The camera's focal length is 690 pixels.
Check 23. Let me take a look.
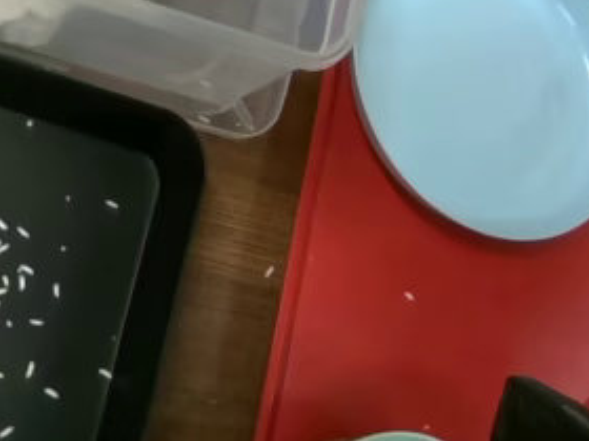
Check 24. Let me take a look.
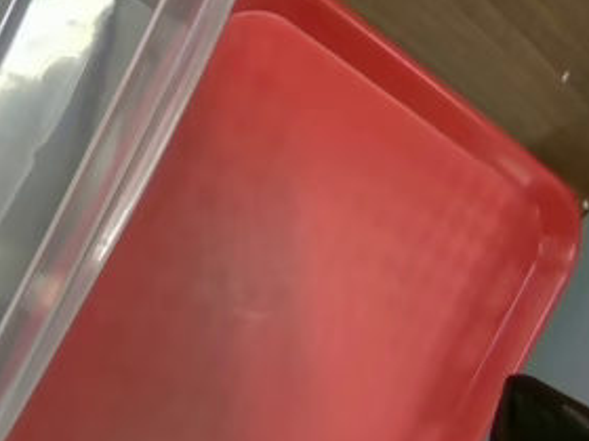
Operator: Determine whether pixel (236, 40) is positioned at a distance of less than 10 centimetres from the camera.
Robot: No.
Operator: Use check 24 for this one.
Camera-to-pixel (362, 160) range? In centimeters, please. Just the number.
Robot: 32.2
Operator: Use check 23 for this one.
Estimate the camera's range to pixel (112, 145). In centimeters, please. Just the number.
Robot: 31.3
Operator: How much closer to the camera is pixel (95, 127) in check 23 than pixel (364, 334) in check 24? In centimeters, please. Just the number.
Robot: 5.7
